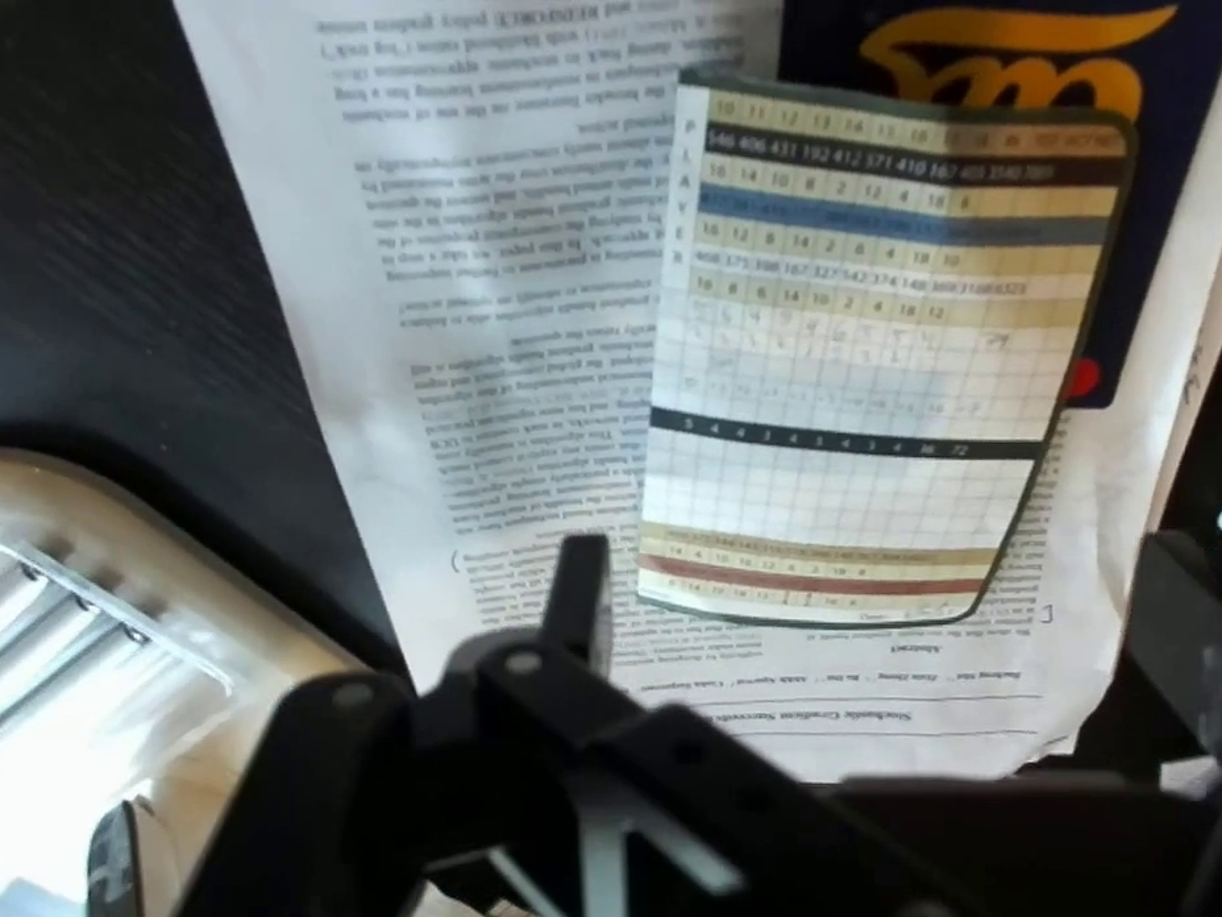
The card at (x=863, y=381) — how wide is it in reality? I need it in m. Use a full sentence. For the card at (x=863, y=381), the width is 0.10m.
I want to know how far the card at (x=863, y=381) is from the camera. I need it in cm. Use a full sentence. Seen from the camera, the card at (x=863, y=381) lies at a depth of 23cm.
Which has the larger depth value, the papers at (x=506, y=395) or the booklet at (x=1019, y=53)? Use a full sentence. Out of the papers at (x=506, y=395) and the booklet at (x=1019, y=53), the one further from the camera is the papers.
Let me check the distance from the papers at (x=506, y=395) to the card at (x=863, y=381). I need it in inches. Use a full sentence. As the crow flies, the papers at (x=506, y=395) to the card at (x=863, y=381) is 3in.
